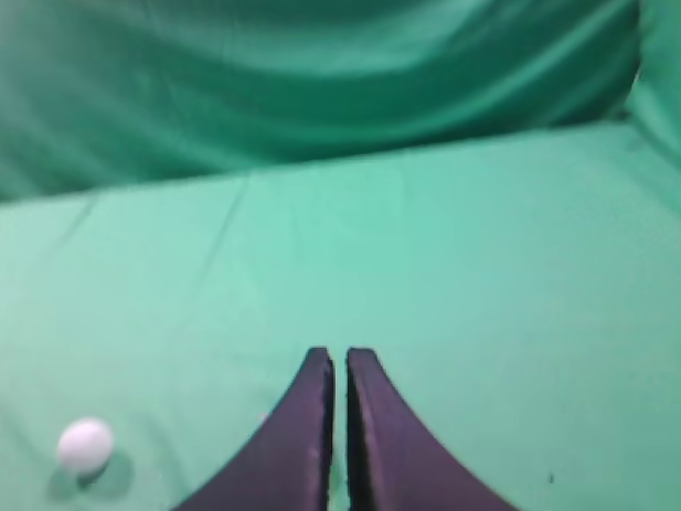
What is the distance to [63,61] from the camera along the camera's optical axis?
680mm

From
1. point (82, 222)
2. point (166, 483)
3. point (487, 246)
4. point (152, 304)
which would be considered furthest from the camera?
point (82, 222)

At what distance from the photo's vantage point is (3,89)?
2.345ft

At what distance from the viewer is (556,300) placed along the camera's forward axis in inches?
17.99

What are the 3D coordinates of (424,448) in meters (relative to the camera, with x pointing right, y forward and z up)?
(0.012, 0.079, -0.028)

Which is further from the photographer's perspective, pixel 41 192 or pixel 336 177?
pixel 41 192

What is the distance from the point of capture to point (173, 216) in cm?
71.0

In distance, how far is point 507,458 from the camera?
365mm

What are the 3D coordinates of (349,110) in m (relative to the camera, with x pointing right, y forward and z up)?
(0.011, 0.684, 0.185)

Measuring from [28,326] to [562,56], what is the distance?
67.1 cm

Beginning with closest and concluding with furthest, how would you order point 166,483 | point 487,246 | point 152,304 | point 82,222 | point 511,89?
point 166,483
point 487,246
point 152,304
point 511,89
point 82,222

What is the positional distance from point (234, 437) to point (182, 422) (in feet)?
0.18

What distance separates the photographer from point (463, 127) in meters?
0.68

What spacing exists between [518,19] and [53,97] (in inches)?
23.26

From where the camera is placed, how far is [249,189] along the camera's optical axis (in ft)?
2.36

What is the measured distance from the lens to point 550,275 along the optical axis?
1.576ft

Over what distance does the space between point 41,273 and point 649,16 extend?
760 mm

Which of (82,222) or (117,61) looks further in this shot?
(82,222)

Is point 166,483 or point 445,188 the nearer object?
point 166,483

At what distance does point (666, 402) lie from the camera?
36.9 centimetres

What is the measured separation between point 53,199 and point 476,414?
723 mm

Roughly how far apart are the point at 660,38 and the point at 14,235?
0.85 metres

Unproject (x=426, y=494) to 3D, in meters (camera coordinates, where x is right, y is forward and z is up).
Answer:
(0.010, 0.067, -0.029)
